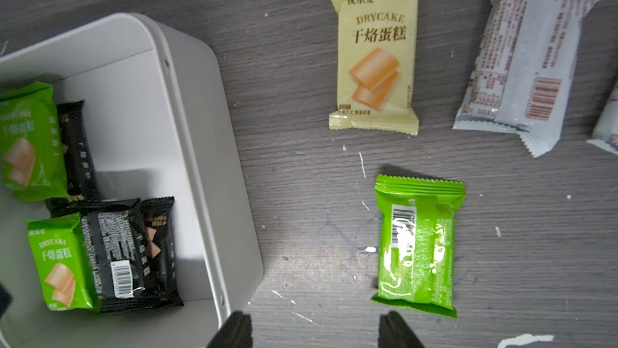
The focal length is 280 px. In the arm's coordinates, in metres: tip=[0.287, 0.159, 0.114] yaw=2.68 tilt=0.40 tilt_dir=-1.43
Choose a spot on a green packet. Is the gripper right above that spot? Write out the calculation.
Green packet: at (420, 204)
Spot straight below the gripper: (361, 219)
Error right in the image ≈ 0.037 m
Error up in the image ≈ 0.015 m
Image right, in the arm's axes = (cos(yaw), sin(yaw)) = (cos(2.68), sin(2.68)) = (-0.895, 0.445)
Image up, in the arm's axes = (-sin(yaw), cos(yaw)) = (-0.445, -0.895)
Move = error right · image right + error up · image up = 0.037 · (-0.895, 0.445) + 0.015 · (-0.445, -0.895) = (-0.040, 0.003) m
Target = tip + move = (0.287, 0.159) + (-0.040, 0.003) = (0.247, 0.162) m
Length of the move = √((-0.040)² + 0.003²) = 0.040 m
Lined up (within 0.02 m)? 0.040 ≥ 0.02, so no
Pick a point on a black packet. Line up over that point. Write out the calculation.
Black packet: at (83, 191)
Spot straight below the gripper: (361, 219)
Error right in the image ≈ -0.208 m
Error up in the image ≈ 0.013 m
Image right, in the arm's axes = (cos(yaw), sin(yaw)) = (cos(2.68), sin(2.68)) = (-0.895, 0.445)
Image up, in the arm's axes = (-sin(yaw), cos(yaw)) = (-0.445, -0.895)
Move = error right · image right + error up · image up = -0.208 · (-0.895, 0.445) + 0.013 · (-0.445, -0.895) = (0.180, -0.104) m
Target = tip + move = (0.287, 0.159) + (0.180, -0.104) = (0.467, 0.055) m
Length of the move = √(0.180² + (-0.104)²) = 0.208 m
Lined up already (within 0.02 m)? 0.208 ≥ 0.02, so no
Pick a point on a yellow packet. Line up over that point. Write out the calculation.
Yellow packet: at (375, 4)
Spot straight below the gripper: (361, 219)
Error right in the image ≈ 0.006 m
Error up in the image ≈ 0.125 m
Image right, in the arm's axes = (cos(yaw), sin(yaw)) = (cos(2.68), sin(2.68)) = (-0.895, 0.445)
Image up, in the arm's axes = (-sin(yaw), cos(yaw)) = (-0.445, -0.895)
Move = error right · image right + error up · image up = 0.006 · (-0.895, 0.445) + 0.125 · (-0.445, -0.895) = (-0.061, -0.109) m
Target = tip + move = (0.287, 0.159) + (-0.061, -0.109) = (0.226, 0.050) m
Length of the move = √((-0.061)² + (-0.109)²) = 0.125 m
Lined up already (within 0.02 m)? 0.125 ≥ 0.02, so no
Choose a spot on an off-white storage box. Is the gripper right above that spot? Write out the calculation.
Off-white storage box: at (142, 72)
Spot straight below the gripper: (361, 219)
Error right in the image ≈ -0.165 m
Error up in the image ≈ 0.096 m
Image right, in the arm's axes = (cos(yaw), sin(yaw)) = (cos(2.68), sin(2.68)) = (-0.895, 0.445)
Image up, in the arm's axes = (-sin(yaw), cos(yaw)) = (-0.445, -0.895)
Move = error right · image right + error up · image up = -0.165 · (-0.895, 0.445) + 0.096 · (-0.445, -0.895) = (0.105, -0.159) m
Target = tip + move = (0.287, 0.159) + (0.105, -0.159) = (0.392, 0.000) m
Length of the move = √(0.105² + (-0.159)²) = 0.191 m
Lined up (within 0.02 m)? 0.191 ≥ 0.02, so no
